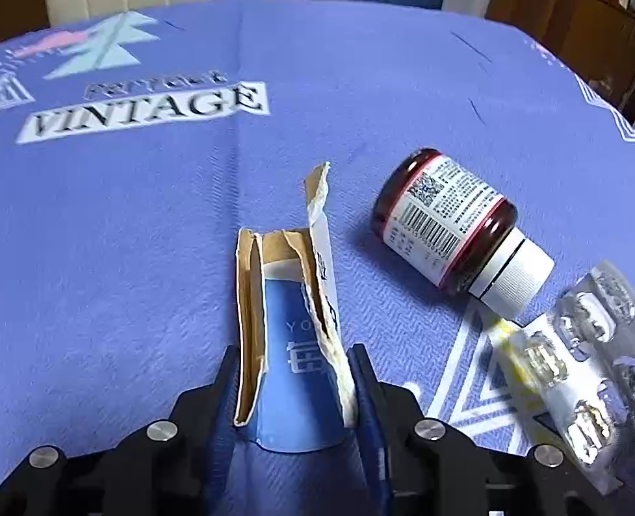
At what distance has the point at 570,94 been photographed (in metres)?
0.319

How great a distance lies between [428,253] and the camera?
14.2cm

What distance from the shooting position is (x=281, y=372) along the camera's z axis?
0.114m

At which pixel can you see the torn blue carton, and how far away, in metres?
[290, 333], 0.118 metres

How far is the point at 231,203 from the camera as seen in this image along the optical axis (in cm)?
18.0

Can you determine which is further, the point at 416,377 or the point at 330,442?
the point at 416,377

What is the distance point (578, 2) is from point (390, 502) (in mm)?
1827

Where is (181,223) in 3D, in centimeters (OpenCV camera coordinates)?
(-6.1, -1.5, 17.0)

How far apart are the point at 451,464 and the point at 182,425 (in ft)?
0.182

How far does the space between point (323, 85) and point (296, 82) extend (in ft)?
0.061

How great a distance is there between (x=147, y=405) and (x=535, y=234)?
0.646 feet

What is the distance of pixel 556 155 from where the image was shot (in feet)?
0.789

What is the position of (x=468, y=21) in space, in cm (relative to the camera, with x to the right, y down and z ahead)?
(19.1, -29.1, 40.8)

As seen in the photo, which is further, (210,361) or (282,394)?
(210,361)

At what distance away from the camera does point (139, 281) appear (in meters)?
0.150

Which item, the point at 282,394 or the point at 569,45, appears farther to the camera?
the point at 569,45

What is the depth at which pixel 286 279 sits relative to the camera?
0.400ft

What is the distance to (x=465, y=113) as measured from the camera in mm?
254
